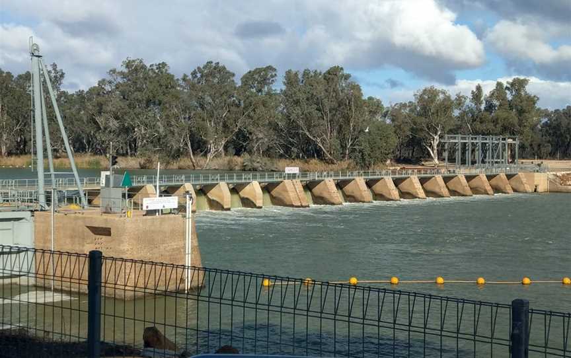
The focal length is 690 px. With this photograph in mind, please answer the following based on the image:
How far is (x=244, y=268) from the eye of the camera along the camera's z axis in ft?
99.0

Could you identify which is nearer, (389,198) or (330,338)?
(330,338)

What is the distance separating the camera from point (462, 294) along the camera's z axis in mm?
26562

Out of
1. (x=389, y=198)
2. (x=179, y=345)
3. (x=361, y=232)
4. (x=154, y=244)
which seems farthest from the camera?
(x=389, y=198)

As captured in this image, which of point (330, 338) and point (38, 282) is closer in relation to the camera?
point (330, 338)

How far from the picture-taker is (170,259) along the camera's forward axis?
2470 centimetres

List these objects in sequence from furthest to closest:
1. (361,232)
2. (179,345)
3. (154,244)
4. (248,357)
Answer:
(361,232) > (154,244) > (179,345) > (248,357)

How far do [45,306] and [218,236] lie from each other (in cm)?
1777

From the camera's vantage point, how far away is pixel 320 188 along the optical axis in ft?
216

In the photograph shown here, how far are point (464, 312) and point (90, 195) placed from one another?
32.1m

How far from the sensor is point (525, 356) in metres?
6.23

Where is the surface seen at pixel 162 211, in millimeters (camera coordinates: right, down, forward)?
(-4797, 1280, 27125)

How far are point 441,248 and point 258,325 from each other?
20.4 m

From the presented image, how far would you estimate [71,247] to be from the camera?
82.8ft

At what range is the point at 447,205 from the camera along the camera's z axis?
67.5 meters

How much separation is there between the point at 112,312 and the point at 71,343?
10181 mm

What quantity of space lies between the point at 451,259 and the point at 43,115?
68.2 feet

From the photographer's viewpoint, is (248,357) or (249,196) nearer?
(248,357)

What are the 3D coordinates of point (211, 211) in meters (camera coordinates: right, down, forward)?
(-5.78, 2.51, 54.34)

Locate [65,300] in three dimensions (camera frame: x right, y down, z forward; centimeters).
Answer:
(-756, 418, 2378)

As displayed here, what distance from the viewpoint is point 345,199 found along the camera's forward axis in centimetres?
6956

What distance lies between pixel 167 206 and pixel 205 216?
83.5ft

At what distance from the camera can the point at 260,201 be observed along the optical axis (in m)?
57.7
